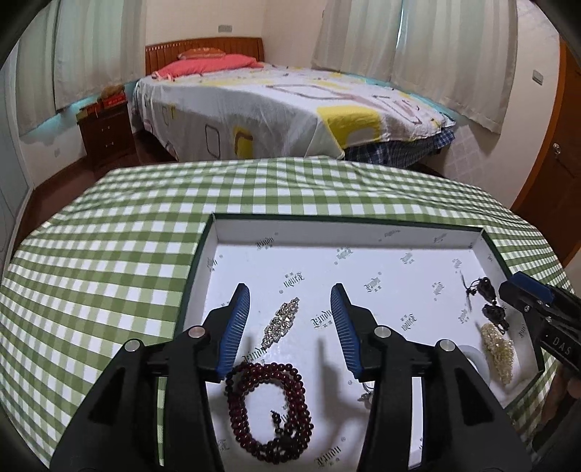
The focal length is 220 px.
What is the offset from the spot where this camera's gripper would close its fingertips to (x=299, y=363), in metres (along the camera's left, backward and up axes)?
(-0.006, -0.008, -0.056)

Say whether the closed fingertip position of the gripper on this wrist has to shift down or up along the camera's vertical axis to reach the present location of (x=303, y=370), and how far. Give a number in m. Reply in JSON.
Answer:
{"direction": "down", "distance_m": 0.059}

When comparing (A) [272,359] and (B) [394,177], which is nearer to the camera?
(A) [272,359]

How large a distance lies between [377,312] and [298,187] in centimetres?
18.0

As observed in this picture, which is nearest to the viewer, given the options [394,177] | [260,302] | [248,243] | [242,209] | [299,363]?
[299,363]

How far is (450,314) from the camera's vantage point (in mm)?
167

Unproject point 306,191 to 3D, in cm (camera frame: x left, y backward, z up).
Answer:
(-1.9, -27.3, 5.2)

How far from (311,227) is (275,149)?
32.2cm

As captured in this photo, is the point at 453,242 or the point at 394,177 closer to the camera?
the point at 453,242

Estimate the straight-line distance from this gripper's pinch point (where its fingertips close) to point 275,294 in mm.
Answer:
51

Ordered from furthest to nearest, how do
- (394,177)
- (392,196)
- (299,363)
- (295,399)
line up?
(394,177)
(392,196)
(299,363)
(295,399)

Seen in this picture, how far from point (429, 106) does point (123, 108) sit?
224.5cm

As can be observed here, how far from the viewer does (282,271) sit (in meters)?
0.194

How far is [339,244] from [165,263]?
17.2 centimetres

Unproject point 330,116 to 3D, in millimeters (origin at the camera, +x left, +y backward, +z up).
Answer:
(-76, -377, 224)

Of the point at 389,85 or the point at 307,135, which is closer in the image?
the point at 307,135

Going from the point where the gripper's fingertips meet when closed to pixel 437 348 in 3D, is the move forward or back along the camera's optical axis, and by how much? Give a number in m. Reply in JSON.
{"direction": "back", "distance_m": 0.071}

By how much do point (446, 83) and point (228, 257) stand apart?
1663mm

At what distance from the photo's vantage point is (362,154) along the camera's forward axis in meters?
0.498

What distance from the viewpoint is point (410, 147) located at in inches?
29.18

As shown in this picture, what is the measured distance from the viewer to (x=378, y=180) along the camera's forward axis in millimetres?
368

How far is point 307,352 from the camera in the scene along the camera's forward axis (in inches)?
5.69

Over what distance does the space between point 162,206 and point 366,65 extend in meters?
1.817

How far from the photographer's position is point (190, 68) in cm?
126.7

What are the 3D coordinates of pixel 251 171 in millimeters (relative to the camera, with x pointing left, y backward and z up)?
(56, -307, 89)

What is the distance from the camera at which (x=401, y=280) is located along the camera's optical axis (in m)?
0.194

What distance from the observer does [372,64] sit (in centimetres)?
125.7
